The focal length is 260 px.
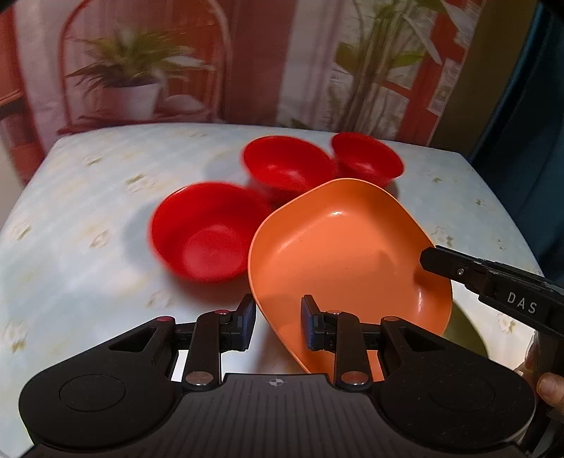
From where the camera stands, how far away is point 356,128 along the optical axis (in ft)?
1.828

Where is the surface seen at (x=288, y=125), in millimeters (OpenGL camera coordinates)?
(26, 249, -558)

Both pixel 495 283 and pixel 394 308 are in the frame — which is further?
pixel 394 308

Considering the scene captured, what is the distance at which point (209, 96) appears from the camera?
488mm

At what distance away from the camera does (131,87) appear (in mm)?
436

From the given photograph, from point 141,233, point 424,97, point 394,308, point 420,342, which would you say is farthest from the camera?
point 424,97

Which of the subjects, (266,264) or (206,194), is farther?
(206,194)

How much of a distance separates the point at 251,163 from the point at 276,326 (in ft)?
0.762

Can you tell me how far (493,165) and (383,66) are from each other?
1.399 ft

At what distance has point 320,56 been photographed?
1.412 feet

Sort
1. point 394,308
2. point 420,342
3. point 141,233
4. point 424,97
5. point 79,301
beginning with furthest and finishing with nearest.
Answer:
point 424,97 > point 141,233 > point 79,301 > point 394,308 > point 420,342

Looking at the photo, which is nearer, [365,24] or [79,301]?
[79,301]

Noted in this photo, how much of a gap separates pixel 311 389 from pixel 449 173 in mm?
581

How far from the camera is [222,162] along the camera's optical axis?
37.2 centimetres

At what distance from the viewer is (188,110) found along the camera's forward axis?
19.94 inches

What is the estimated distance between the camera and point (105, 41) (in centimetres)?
33.9

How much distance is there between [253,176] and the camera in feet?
0.941

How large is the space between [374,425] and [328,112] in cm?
58.9

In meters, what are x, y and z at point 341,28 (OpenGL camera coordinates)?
(0.125, 0.402, -0.377)

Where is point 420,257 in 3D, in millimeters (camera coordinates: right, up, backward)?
(112, -16, -183)

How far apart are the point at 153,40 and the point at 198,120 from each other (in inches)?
8.58

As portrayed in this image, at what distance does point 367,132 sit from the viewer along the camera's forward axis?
56.2 cm

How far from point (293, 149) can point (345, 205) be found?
0.178m
